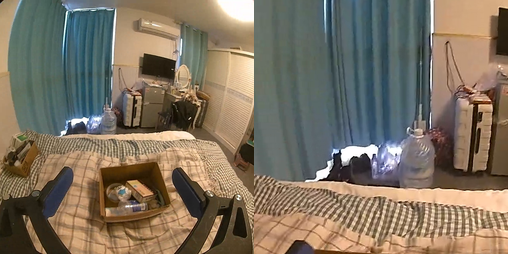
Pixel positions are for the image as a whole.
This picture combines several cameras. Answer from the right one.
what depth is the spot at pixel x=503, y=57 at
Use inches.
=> 83.6 in
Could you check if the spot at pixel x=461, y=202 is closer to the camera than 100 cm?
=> yes
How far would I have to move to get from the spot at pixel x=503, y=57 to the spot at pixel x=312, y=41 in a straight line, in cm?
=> 162.4 cm
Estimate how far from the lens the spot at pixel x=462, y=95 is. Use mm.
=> 2107 mm
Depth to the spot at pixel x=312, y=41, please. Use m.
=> 2.025 m
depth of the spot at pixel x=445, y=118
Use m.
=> 2.419 m
